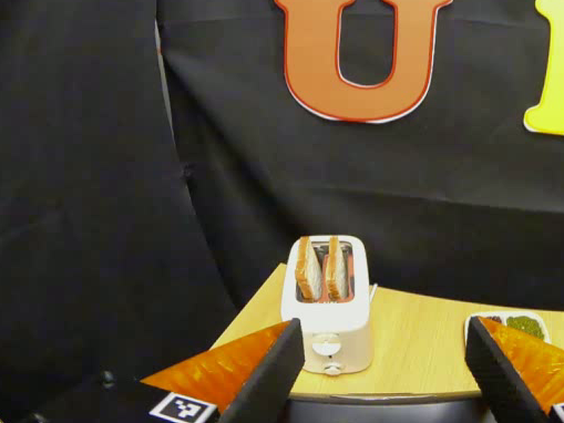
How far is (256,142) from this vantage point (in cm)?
73.3

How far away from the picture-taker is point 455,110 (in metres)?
0.524

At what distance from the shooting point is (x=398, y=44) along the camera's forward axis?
0.526 m

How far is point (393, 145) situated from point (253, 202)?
372mm

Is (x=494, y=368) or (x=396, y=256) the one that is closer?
(x=494, y=368)

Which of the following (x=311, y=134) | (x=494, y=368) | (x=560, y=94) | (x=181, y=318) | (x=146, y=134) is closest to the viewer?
(x=494, y=368)

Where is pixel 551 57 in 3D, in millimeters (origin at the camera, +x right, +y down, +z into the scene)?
(424, -290, 401)

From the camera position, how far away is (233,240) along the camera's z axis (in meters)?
0.939

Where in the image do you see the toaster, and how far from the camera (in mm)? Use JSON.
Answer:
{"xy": [328, 311], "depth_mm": 438}

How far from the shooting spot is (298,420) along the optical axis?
125mm

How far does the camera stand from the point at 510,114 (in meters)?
0.482

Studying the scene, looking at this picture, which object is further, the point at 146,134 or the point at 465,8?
the point at 146,134

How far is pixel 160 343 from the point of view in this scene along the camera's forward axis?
964 mm

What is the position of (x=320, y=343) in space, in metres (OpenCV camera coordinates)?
(0.039, 0.197, 0.436)

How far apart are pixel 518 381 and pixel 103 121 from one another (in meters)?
0.809

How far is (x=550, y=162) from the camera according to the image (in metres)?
0.479

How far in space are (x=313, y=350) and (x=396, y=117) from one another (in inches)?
17.90

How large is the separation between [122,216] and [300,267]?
0.508 metres
